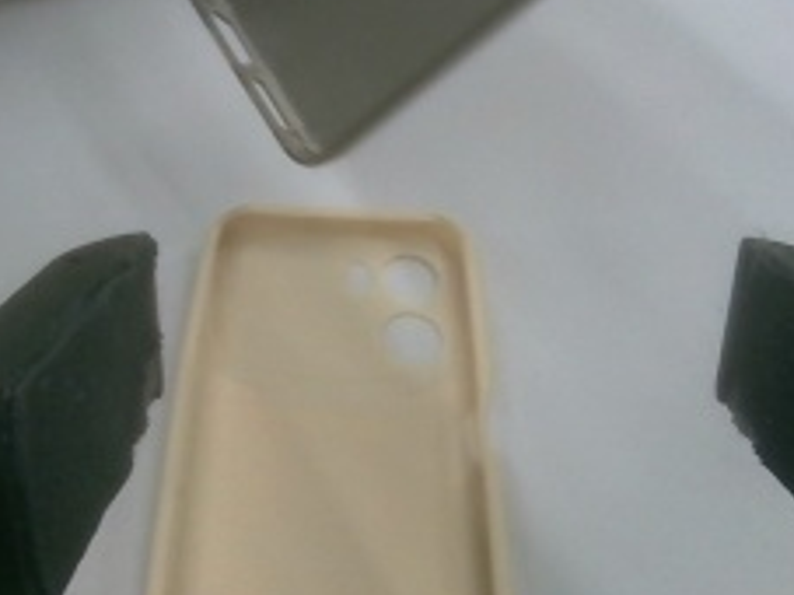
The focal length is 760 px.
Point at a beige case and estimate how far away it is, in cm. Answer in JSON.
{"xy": [330, 512], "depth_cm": 19.1}
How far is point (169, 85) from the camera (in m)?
0.279
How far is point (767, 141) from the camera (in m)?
0.291
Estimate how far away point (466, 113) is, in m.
0.285
